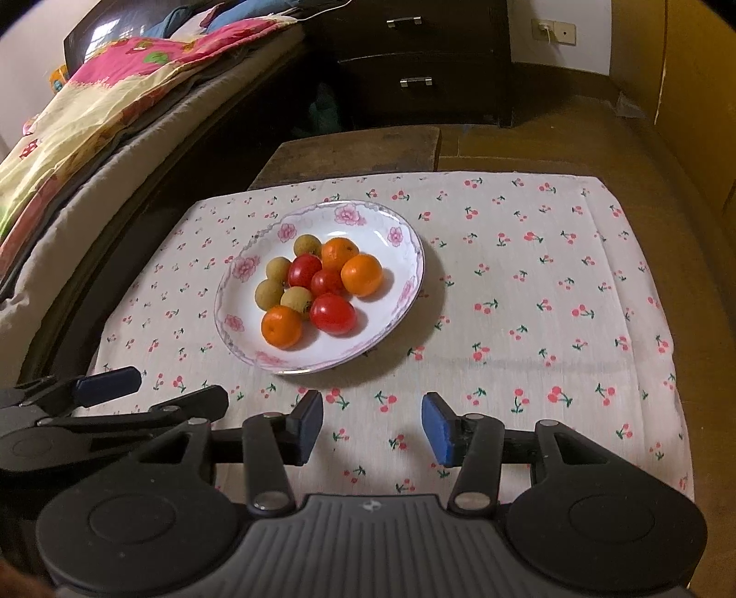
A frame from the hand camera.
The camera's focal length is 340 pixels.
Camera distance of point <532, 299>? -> approx. 26.1 cm
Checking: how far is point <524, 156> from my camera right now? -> approx. 80.7 cm
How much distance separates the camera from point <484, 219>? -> approx. 32.1 cm
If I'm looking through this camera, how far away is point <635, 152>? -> approx. 74.2 cm
